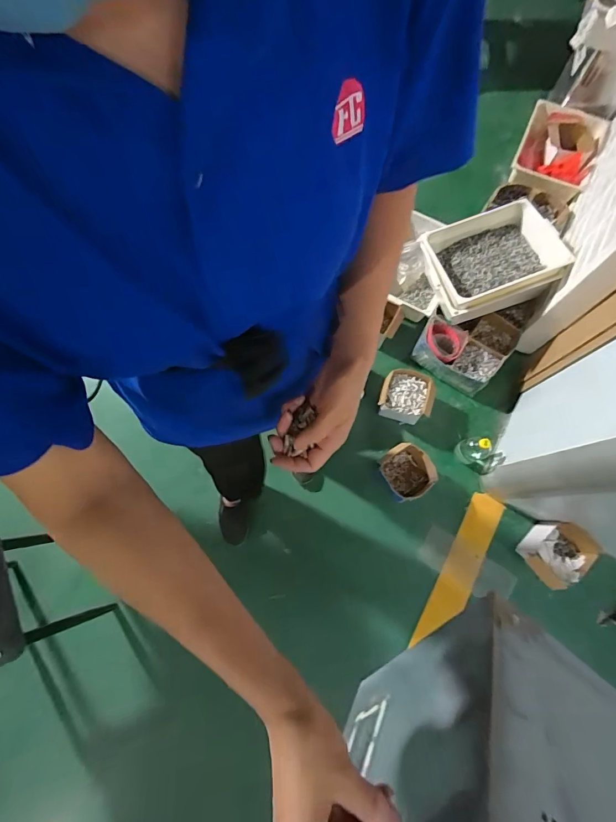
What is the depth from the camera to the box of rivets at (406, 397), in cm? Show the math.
Edge pixels: (378, 398), (434, 398)
Real span across the line of sight ≈ 18.6 cm
Apparent span = 434 − 378 = 56 px
Focal length ≈ 400 px
Distance from the camera = focal length × real span / apparent span = 400 × 18.6 / 56 = 132.9 cm
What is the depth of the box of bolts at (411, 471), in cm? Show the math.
Edge pixels: (392, 447), (423, 495)
Real span across the line of sight ≈ 18.0 cm
Apparent span = √((423 − 392)² + (495 − 447)²) = 57 px
Distance from the camera = focal length × real span / apparent span = 400 × 18.0 / 57 = 126.3 cm
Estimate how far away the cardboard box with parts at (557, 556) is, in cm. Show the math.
Edge pixels: (532, 526), (583, 577)
Real span across the line of sight ≈ 21.4 cm
Apparent span = √((583 − 532)² + (577 − 526)²) = 72 px
Distance from the camera = focal length × real span / apparent span = 400 × 21.4 / 72 = 118.9 cm
